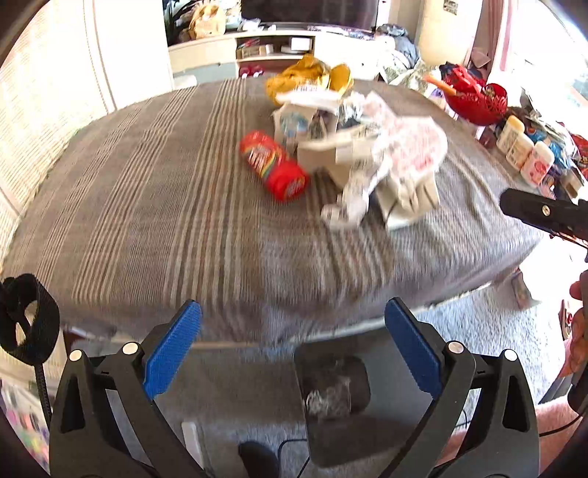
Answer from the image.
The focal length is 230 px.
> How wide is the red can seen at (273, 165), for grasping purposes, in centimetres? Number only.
3.4
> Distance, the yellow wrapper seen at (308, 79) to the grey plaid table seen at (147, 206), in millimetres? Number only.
258
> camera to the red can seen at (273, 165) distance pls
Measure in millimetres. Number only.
198
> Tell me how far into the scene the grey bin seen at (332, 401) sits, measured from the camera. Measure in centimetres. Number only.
38.4
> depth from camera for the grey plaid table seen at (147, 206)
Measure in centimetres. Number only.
20.1
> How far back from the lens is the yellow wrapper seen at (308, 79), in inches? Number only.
10.0
